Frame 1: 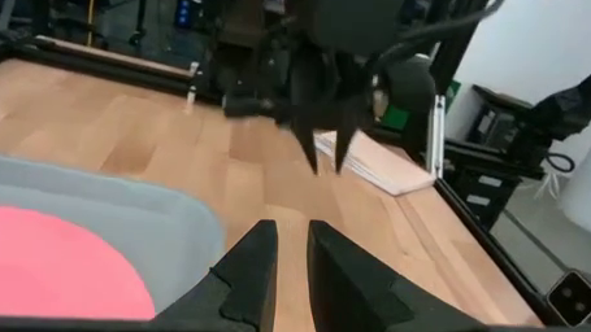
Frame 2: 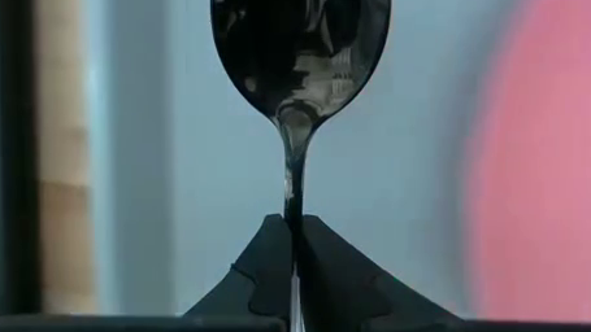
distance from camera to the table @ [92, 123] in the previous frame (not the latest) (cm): 54.5
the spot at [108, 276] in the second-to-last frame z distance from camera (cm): 29.6
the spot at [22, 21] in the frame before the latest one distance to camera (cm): 241.9
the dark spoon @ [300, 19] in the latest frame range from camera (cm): 9.1
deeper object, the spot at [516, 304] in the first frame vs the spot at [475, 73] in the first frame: spot at [475, 73] in the first frame
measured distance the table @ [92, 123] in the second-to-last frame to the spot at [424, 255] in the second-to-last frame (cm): 45.5
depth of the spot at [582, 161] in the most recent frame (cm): 13.3
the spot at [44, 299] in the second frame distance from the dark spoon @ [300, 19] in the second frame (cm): 15.6
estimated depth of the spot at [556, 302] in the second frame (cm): 13.8
